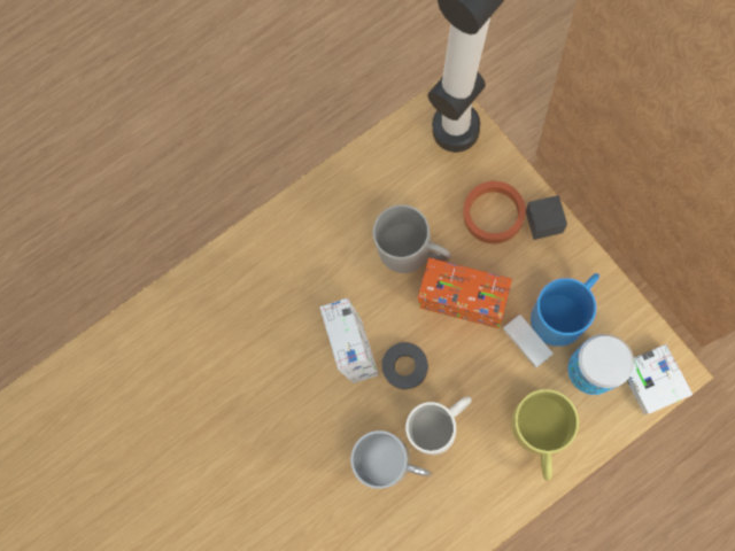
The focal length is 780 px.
Operator: What's the camera depth reading for the box at (x=348, y=341), in inches? Answer in JSON.
Robot: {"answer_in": 40}
Operator: Length of the straight line joining point (x=541, y=10) and the can at (x=601, y=364), in inches? Answer in JSON.
Robot: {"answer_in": 57}
Operator: What depth would a depth sensor at the camera report for the mug at (x=564, y=310), in inches? Answer in JSON.
Robot: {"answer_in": 46}
